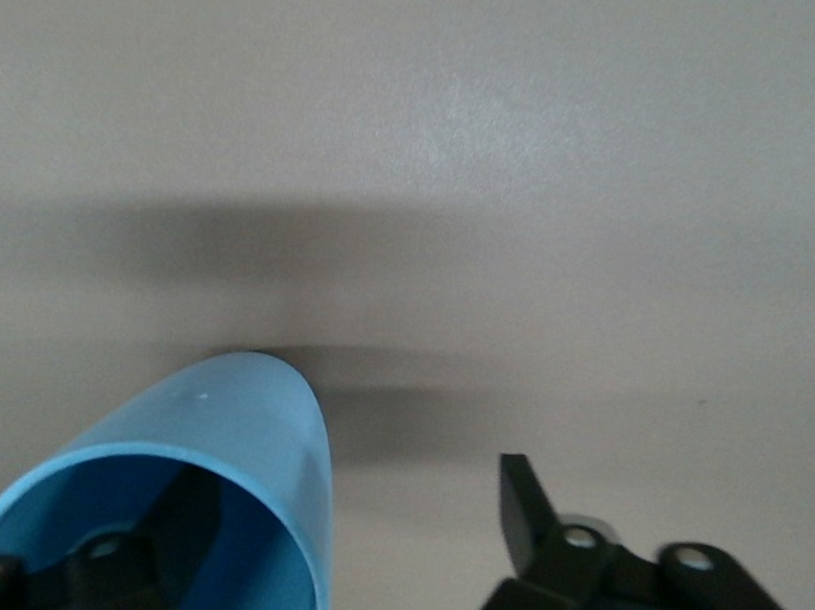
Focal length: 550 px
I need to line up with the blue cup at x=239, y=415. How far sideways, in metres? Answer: 0.03 metres to the left.
